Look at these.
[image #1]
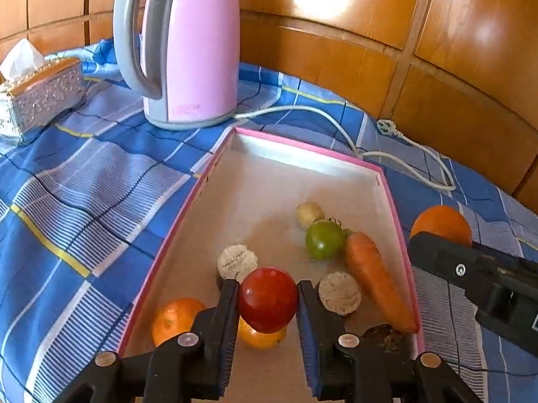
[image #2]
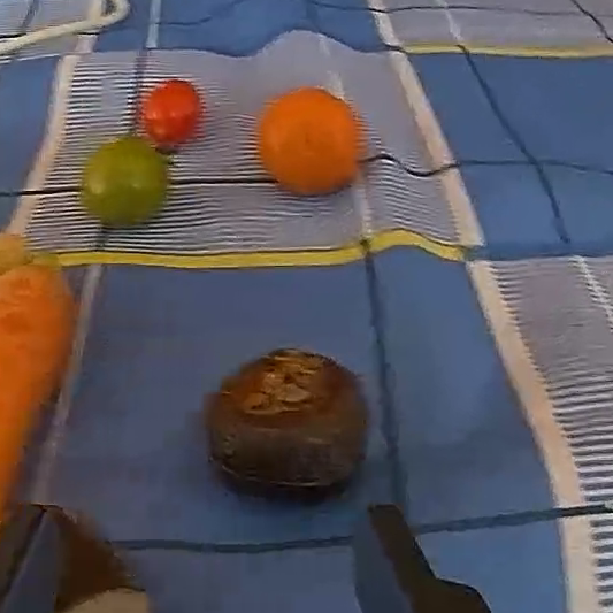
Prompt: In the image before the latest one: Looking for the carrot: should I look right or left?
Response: right

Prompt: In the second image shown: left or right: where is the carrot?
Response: left

